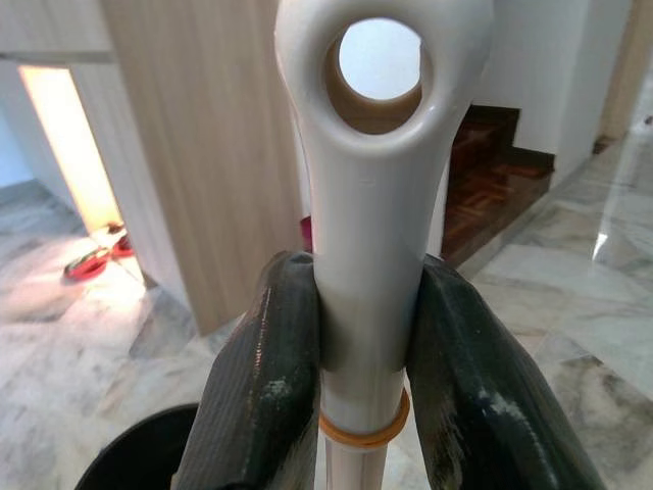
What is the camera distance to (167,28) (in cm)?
87.8

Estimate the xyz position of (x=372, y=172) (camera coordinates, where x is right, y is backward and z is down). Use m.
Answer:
(0.006, -0.062, -0.011)

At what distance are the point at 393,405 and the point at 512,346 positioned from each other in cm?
4.2

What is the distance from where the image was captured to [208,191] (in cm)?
106.9

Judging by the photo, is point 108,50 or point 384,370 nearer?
point 384,370

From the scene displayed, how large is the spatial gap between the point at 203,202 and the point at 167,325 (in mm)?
448

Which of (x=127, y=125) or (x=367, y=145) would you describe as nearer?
(x=367, y=145)

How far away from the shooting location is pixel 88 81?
99.6 cm

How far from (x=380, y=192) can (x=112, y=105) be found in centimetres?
106.0

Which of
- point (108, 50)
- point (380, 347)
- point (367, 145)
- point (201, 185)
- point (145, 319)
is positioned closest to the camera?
point (367, 145)

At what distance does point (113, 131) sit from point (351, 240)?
1115mm

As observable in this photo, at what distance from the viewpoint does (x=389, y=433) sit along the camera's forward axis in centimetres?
10.3

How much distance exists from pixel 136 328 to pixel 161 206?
0.493 metres

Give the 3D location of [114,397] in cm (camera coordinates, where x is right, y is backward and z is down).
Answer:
(-54.9, -104.7, 39.0)

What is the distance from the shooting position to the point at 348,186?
64 millimetres

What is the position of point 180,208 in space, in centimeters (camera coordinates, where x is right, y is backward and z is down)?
(-37.5, -103.0, -8.7)

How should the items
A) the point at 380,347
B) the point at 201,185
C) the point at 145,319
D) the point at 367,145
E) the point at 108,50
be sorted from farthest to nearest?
the point at 145,319 > the point at 201,185 > the point at 108,50 > the point at 380,347 > the point at 367,145

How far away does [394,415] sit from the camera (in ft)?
0.334

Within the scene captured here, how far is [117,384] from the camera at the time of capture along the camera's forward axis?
3.555ft

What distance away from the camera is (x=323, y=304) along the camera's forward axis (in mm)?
79

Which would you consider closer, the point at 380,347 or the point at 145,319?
the point at 380,347

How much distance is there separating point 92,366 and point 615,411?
51.72 inches

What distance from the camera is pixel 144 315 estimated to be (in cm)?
132.8
